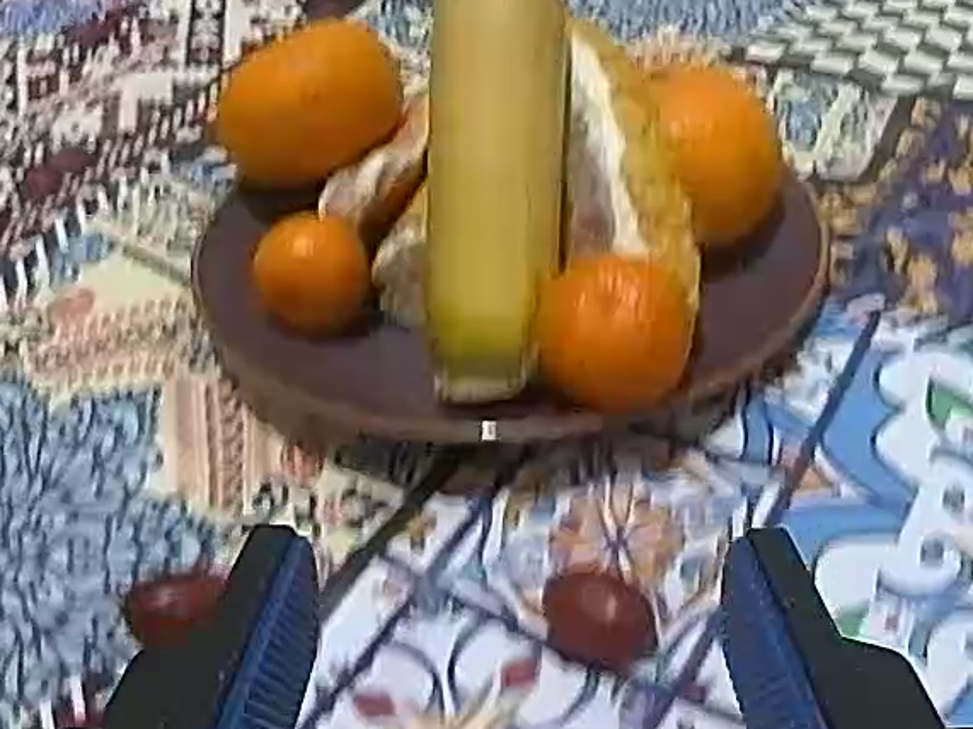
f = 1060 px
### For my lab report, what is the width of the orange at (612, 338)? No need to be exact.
4 cm.

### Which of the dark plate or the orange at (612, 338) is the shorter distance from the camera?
The orange.

